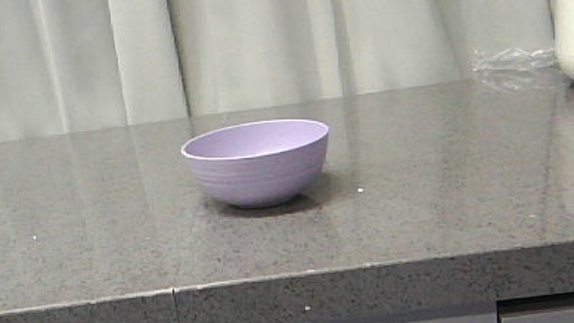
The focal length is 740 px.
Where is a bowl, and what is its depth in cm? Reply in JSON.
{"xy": [257, 164], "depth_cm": 59.6}
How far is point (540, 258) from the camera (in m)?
0.500
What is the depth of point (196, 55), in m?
1.106
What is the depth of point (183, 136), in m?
0.988
